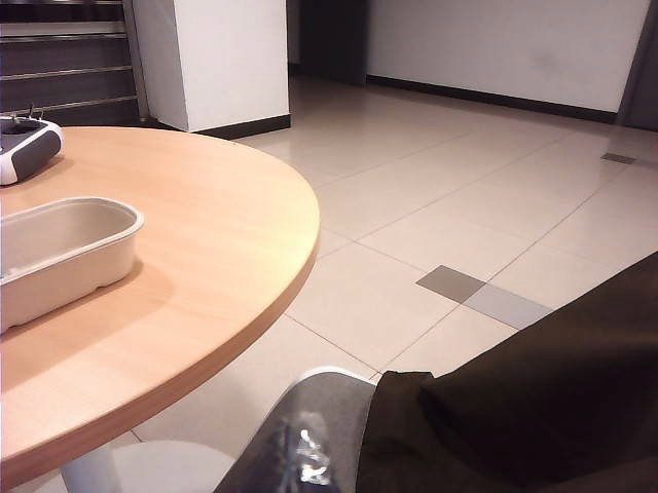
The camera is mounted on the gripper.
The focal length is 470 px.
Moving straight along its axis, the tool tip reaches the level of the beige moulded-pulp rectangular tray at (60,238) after 12.6 in.
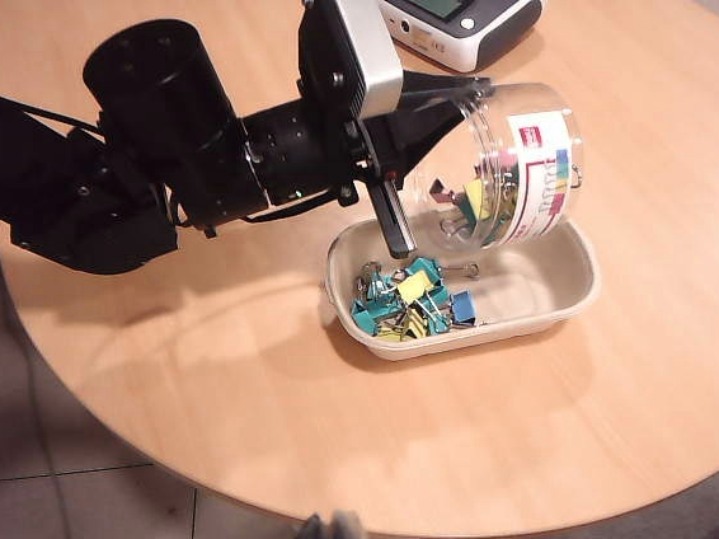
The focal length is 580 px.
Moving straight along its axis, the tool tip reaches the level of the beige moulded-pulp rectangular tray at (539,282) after 13.4 in.
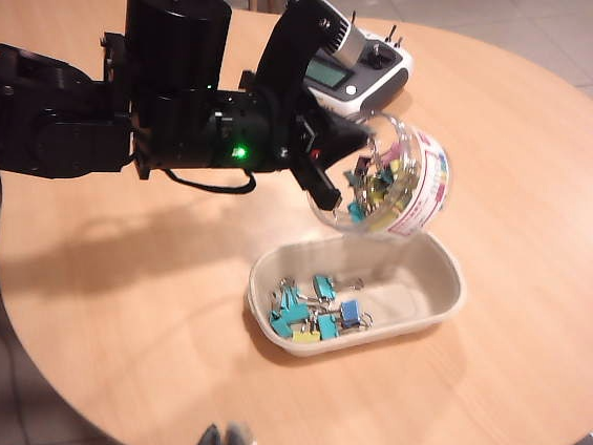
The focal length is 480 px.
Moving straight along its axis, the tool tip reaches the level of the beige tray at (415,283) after 13.1 in.
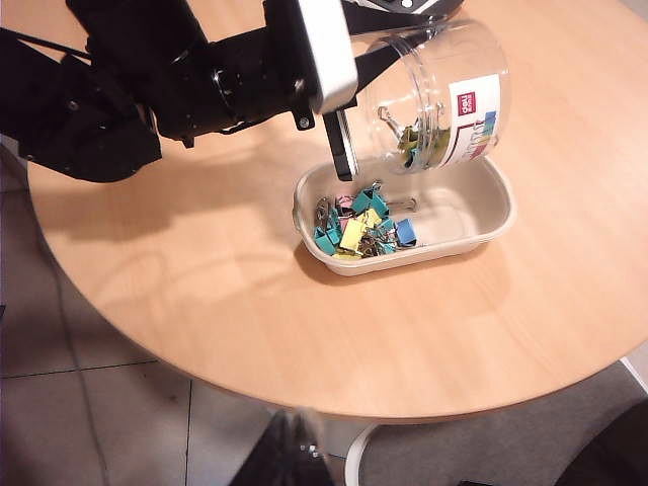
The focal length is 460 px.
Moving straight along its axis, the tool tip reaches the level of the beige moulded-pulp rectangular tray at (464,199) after 13.8 in.
